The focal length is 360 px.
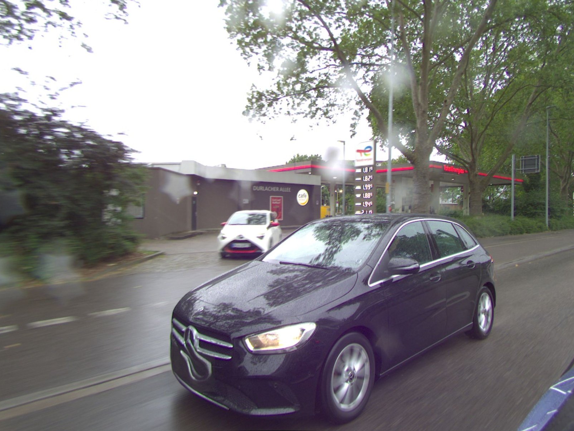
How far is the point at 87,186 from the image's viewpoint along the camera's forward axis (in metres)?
9.11

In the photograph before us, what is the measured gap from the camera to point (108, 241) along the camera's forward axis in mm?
8491

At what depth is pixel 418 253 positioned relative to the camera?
4.05 m

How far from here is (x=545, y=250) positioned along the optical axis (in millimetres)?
14251

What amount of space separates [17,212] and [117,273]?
2413 millimetres

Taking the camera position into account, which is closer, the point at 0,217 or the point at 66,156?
the point at 66,156

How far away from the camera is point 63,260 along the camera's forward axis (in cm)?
852

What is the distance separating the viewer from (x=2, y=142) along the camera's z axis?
7554 millimetres

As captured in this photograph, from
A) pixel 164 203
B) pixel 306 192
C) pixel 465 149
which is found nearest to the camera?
pixel 164 203

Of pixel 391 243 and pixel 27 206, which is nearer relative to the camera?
pixel 391 243

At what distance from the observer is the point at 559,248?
15.1 metres

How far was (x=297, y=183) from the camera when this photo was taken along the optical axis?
29.4 metres

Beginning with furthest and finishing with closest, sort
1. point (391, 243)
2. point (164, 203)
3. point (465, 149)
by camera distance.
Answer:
point (465, 149), point (164, 203), point (391, 243)

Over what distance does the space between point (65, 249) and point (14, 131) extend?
270cm

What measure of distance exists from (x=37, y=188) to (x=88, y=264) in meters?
2.07

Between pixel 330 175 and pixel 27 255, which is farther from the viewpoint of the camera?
pixel 330 175

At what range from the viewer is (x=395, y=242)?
4.13m

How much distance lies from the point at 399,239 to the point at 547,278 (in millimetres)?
7209

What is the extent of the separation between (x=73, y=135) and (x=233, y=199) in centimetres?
1773

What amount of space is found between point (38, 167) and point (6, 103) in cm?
138

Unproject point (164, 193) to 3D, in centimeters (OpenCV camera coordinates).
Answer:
(-610, -106, 1754)

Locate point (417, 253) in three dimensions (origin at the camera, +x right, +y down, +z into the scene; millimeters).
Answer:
(1483, 410, 4122)

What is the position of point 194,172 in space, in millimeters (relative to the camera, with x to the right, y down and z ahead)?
(-5444, -2448, 20692)
